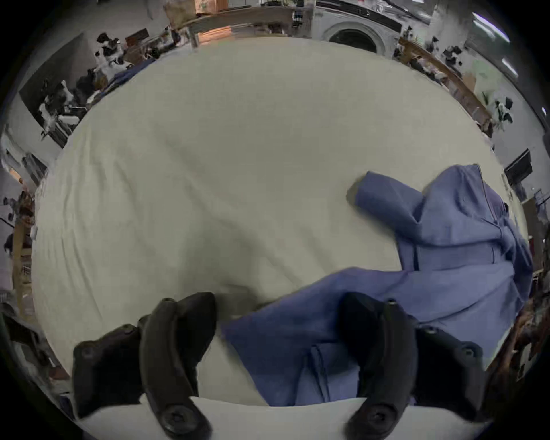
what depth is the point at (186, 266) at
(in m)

It's about 0.101 m away.

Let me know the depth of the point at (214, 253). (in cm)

Estimated at 10.6 cm.

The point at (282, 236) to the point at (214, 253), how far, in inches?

About 1.9 in, straight-line.

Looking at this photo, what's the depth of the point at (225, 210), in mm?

Its depth is about 114 mm.

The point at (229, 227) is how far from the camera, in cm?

Roughly 11.1 cm.

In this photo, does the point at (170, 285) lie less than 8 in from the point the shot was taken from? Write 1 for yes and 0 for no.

1

